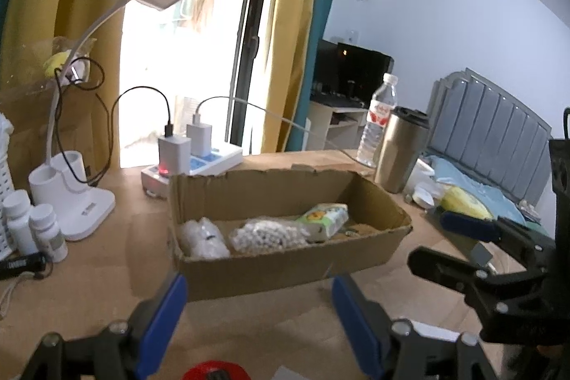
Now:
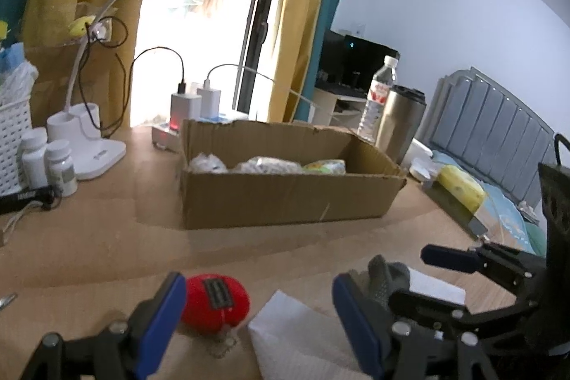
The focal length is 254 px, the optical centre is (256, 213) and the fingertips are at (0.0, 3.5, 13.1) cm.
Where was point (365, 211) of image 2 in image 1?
[369, 262]
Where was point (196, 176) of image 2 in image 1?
[188, 263]
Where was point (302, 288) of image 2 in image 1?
[305, 360]
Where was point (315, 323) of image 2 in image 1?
out of view
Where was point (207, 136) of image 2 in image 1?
[199, 190]
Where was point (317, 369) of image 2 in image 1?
out of view
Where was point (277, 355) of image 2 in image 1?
out of view
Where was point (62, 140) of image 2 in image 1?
[46, 205]
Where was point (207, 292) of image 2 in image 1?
out of view
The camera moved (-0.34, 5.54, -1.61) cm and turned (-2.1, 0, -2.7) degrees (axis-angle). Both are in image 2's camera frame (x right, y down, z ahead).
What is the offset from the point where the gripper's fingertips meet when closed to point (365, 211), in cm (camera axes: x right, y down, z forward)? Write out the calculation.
In image 1: (369, 262)
Lens distortion: too large to triangulate
Estimated depth ≈ 28.9 cm
Right of the camera ≈ 13.2 cm
Down from the camera ≈ -0.3 cm
Offset = (right, down, depth) - fingertips = (13.2, -0.3, 28.9) - (0.0, 3.5, 13.1) = (13.2, -3.8, 15.8) cm
Would the fingertips close on that exact spot? no
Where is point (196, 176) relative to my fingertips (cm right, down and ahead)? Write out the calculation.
In image 1: (188, 263)
Lens distortion: small
Without the rotation = (188, 263) rotated by (2.1, 0, 2.7) degrees = (186, 250)
Parallax in y = 250 - 176 = 74 px
Pixels from centre = 250 - 213 = 37 px
Depth = (focal length × move down - pixels from centre × move ahead) / parallax = (254 × 5.54 - 37 × (-1.61)) / 74 = (1407.16 - (-59.57)) / 74 = 1466.73 / 74 = 19.8 cm
Right of the camera ≈ -4.9 cm
Down from the camera ≈ -3.0 cm
Offset = (right, down, depth) - fingertips = (-4.9, -3.0, 19.8) - (0.0, 3.5, 13.1) = (-4.9, -6.5, 6.7) cm
Would the fingertips close on that exact spot? no
